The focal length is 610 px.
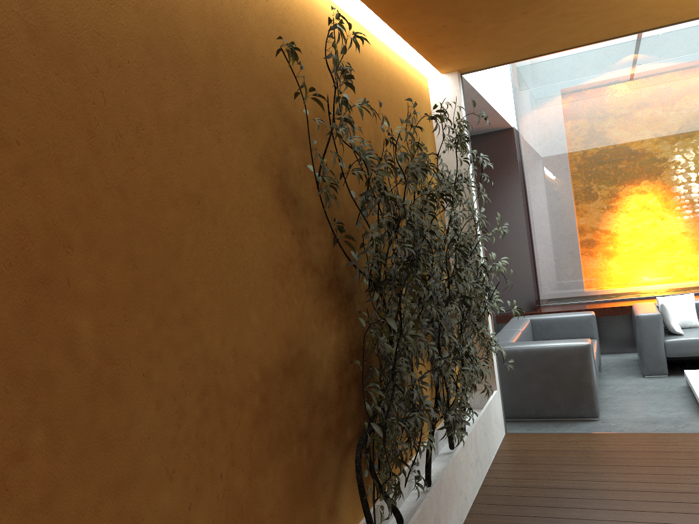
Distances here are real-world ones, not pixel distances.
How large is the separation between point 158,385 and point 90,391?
24 centimetres

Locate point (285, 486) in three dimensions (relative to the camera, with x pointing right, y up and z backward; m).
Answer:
(-0.24, -0.84, -2.26)

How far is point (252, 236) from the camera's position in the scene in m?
2.24

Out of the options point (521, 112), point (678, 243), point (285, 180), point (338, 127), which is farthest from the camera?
point (521, 112)

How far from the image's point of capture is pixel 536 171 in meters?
8.18

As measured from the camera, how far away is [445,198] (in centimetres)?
339

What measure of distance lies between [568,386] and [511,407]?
1.73 feet

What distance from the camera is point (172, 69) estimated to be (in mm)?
1918

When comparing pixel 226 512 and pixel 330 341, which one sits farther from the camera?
pixel 330 341

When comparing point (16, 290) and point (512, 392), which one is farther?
point (512, 392)

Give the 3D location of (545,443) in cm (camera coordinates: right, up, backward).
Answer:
(150, -140, -465)

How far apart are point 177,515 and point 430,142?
3.70 meters

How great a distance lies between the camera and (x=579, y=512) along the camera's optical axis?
3.46 m

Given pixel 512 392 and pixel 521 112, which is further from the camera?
pixel 521 112

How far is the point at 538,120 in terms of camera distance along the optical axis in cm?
813

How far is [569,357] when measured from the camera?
5094 millimetres

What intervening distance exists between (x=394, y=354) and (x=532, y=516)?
1.82 m

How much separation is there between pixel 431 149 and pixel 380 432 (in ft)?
10.1

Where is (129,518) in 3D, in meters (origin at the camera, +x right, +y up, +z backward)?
(-0.56, -0.66, -1.55)

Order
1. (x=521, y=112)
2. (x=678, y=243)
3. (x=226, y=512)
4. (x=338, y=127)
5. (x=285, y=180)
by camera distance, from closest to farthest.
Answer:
(x=226, y=512) < (x=285, y=180) < (x=338, y=127) < (x=678, y=243) < (x=521, y=112)

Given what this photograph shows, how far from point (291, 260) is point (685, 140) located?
681 centimetres

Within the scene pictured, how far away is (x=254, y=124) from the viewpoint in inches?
92.3

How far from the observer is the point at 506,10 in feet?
12.1
